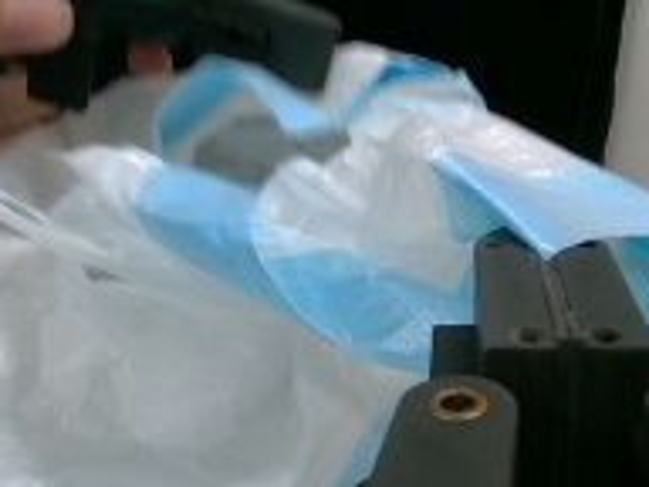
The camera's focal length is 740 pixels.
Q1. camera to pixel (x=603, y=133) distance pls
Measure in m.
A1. Approximately 1.861 m.

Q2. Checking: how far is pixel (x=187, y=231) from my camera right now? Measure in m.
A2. Approximately 0.156 m.

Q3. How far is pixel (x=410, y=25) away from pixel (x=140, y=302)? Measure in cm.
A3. Approximately 152.0 cm.

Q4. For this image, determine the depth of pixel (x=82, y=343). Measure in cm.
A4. Approximately 16.0 cm.

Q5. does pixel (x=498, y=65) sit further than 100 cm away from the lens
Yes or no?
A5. Yes.

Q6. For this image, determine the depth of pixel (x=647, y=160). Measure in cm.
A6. Approximately 184.0 cm.

